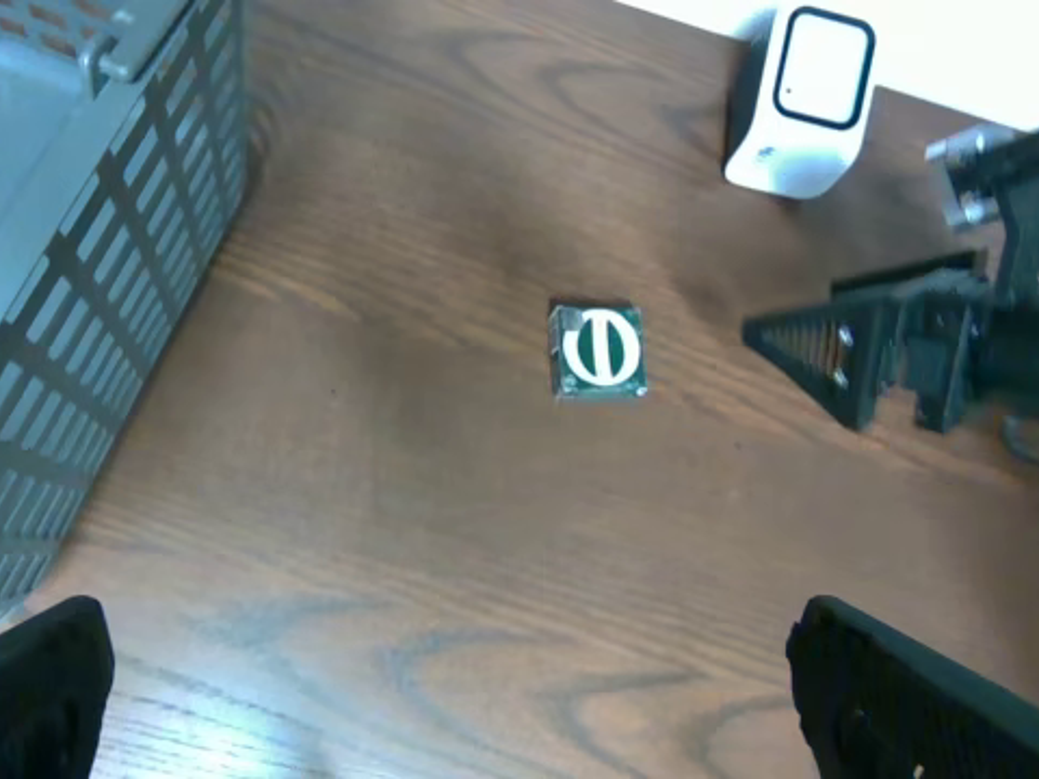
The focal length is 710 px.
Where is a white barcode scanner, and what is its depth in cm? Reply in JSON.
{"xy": [801, 87], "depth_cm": 52.8}
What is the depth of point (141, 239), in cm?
33.5
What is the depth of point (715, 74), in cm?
61.2
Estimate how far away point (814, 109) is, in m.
0.529
